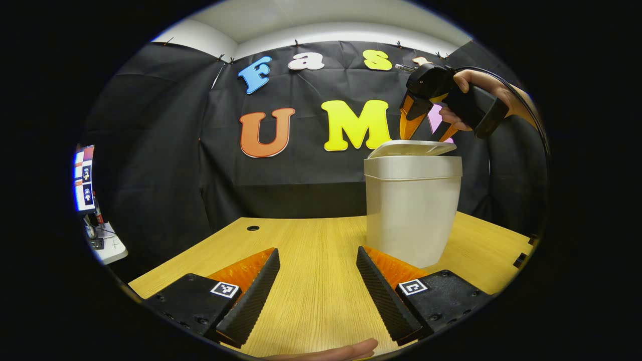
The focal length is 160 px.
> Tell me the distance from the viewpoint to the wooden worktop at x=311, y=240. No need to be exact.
47 cm
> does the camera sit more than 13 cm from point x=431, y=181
yep
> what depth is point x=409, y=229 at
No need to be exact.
25 cm
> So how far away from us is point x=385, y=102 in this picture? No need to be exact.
67 cm
